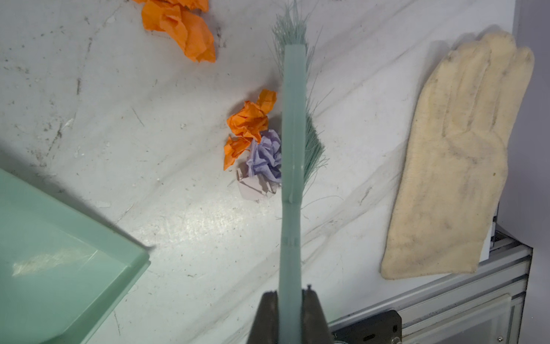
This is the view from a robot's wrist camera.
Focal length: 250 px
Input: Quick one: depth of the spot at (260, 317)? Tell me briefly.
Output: Looks like 81 mm.
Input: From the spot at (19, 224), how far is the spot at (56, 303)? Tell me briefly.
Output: About 65 mm, straight-line.
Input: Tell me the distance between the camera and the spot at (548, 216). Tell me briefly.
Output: Roughly 307 mm from the viewpoint.
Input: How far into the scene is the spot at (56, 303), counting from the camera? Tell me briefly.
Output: Close to 206 mm.
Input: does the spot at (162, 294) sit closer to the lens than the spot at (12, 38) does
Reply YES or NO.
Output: NO
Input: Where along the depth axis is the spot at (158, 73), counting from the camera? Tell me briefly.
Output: 182 mm.
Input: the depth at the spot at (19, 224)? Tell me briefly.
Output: Approximately 186 mm.
